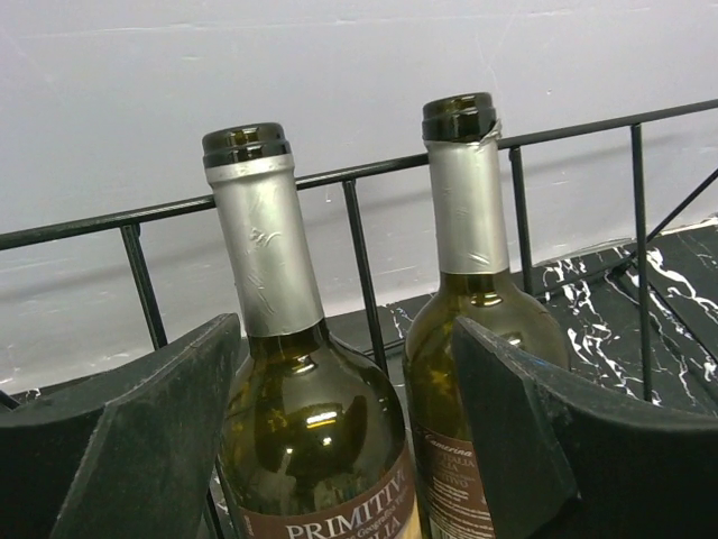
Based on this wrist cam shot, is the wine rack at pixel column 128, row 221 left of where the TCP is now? Yes
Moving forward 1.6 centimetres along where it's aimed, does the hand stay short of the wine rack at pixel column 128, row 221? Yes
